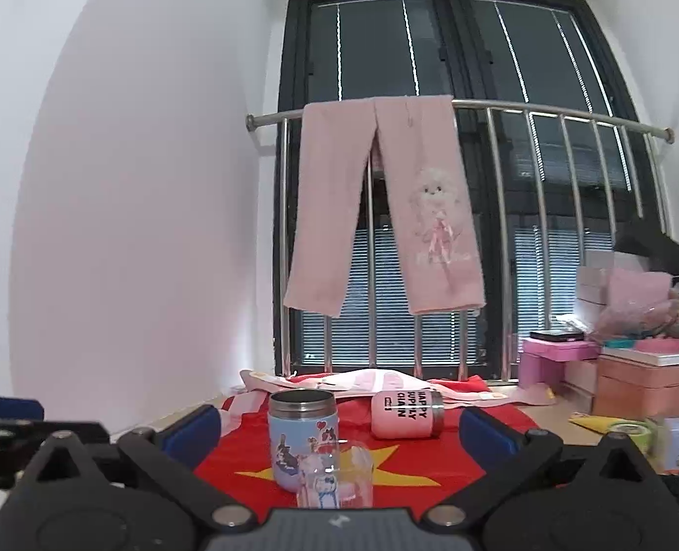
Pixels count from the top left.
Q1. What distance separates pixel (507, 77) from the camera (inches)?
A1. 45.2 in

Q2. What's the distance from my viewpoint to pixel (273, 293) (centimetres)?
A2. 119.2 cm

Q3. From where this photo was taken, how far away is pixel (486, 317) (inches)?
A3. 40.8 in

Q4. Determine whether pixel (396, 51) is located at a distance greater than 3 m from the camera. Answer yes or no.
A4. no

